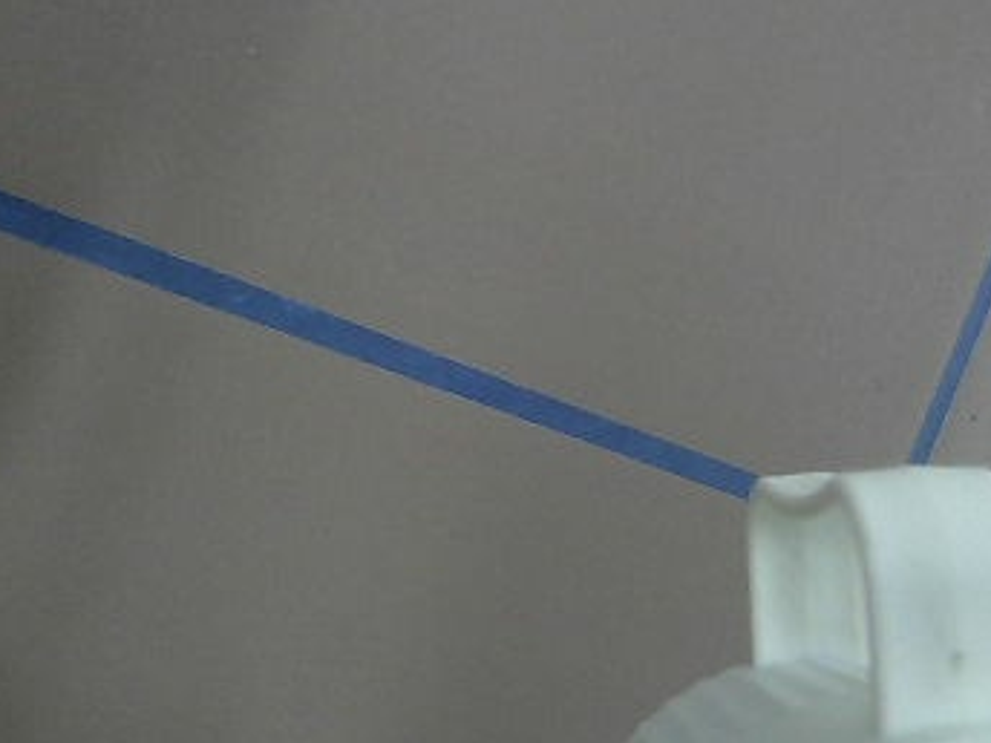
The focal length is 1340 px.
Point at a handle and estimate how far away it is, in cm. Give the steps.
Pixel: (894, 574)
Edge pixels: (894, 471), (905, 732)
Size in pixels = √((905 − 894)² + (732 − 471)²) = 261 px
Physical size ≈ 3.0 cm
Distance = focal length × physical size ÷ size in pixels = 1340 × 3.0 ÷ 261 = 15.4 cm
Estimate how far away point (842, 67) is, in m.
0.466
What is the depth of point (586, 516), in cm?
44.9
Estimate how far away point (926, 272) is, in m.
0.506
